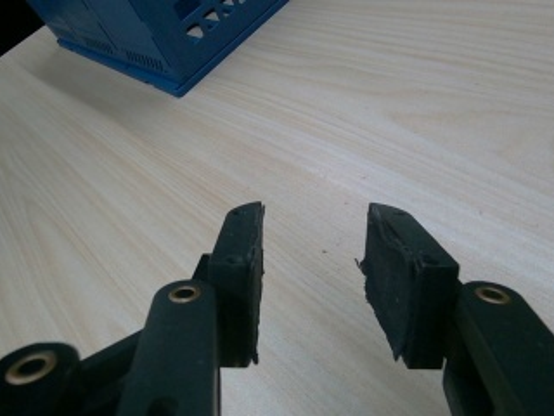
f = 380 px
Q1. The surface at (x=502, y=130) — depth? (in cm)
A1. 18.1 cm

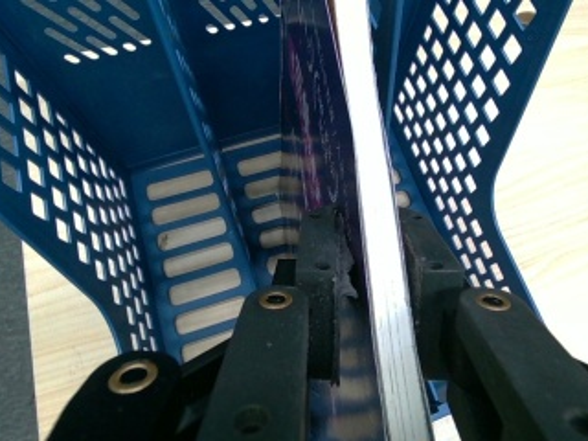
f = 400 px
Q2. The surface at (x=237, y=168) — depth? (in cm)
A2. 37.1 cm

